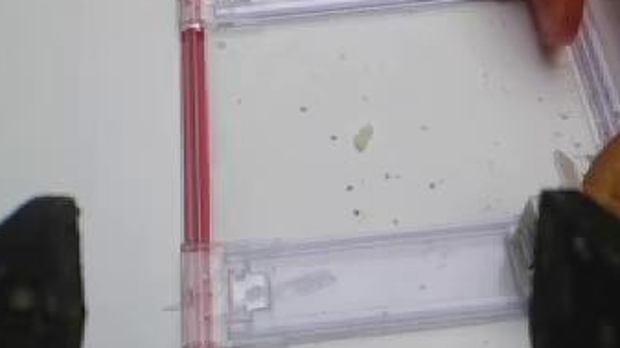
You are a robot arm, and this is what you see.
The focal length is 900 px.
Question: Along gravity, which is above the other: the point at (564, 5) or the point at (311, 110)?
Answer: The point at (564, 5)

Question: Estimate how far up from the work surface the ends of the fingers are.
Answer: ~0.21 metres

